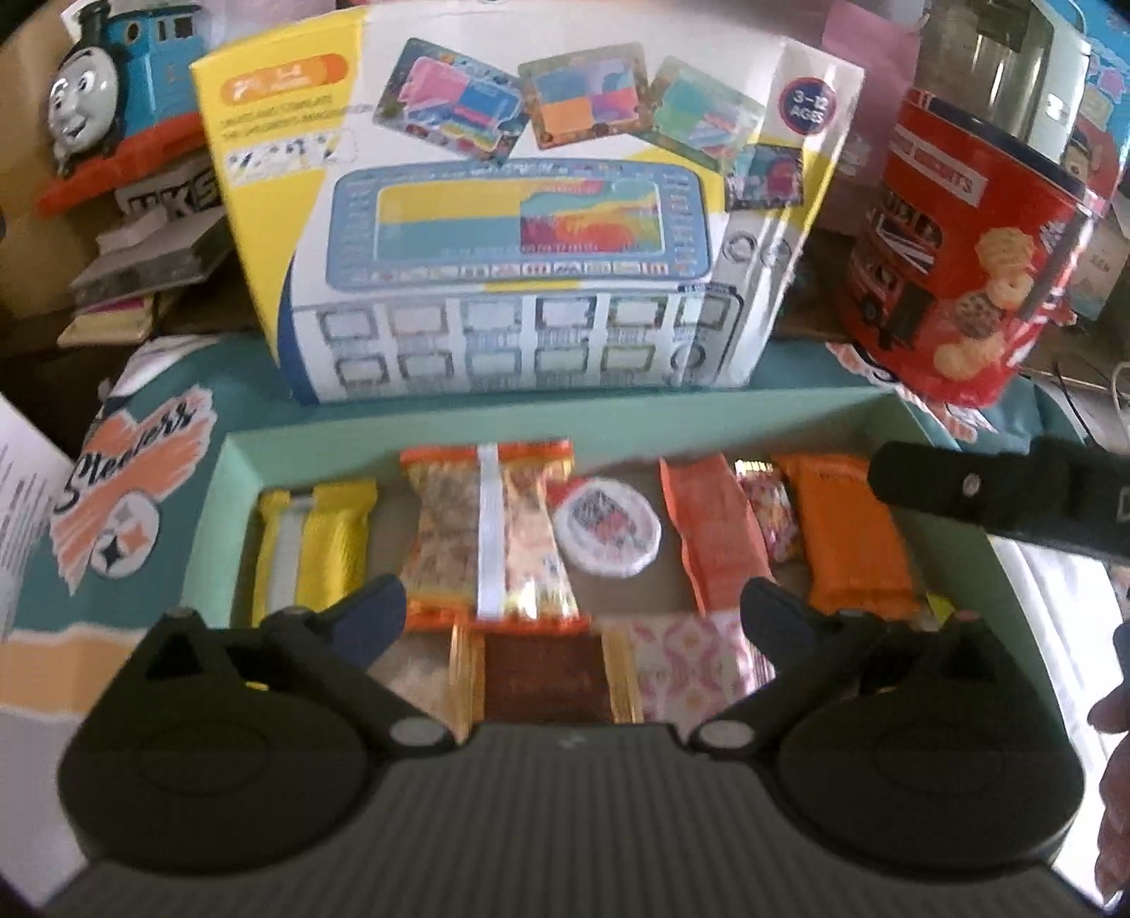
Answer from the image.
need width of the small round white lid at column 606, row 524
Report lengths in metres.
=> 0.047 m.
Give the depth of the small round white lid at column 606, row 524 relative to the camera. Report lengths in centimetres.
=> 23.2 cm.
